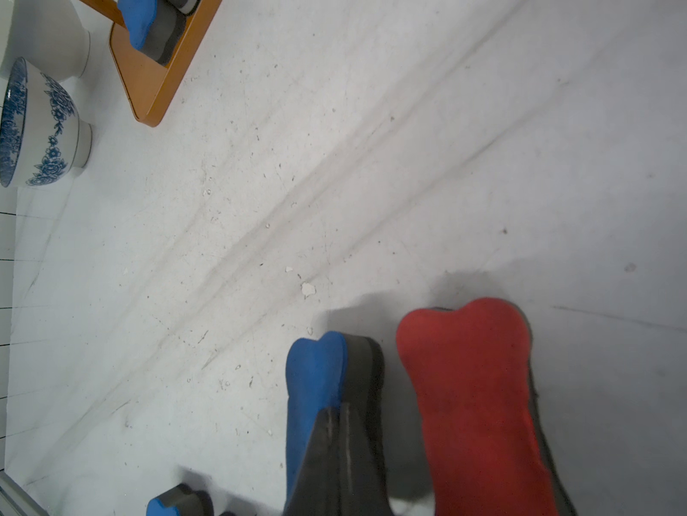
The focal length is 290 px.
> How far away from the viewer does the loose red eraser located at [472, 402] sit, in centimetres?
I'd say 8 centimetres.
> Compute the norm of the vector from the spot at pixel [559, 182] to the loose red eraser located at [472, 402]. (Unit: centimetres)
Estimated: 7 centimetres.
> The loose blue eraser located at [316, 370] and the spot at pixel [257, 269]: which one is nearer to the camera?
The nearer one is the loose blue eraser located at [316, 370].
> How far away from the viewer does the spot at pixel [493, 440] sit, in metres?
Looks like 0.08 metres.
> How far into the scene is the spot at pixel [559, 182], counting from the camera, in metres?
Approximately 0.09 metres.
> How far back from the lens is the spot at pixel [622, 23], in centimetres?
Roughly 9 centimetres.
